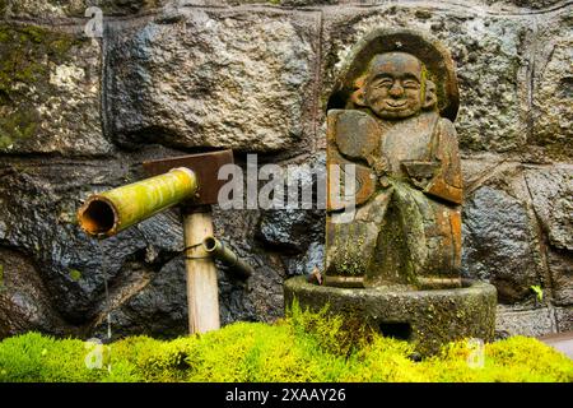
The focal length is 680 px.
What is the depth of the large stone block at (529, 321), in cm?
185.8
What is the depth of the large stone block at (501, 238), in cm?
187.2
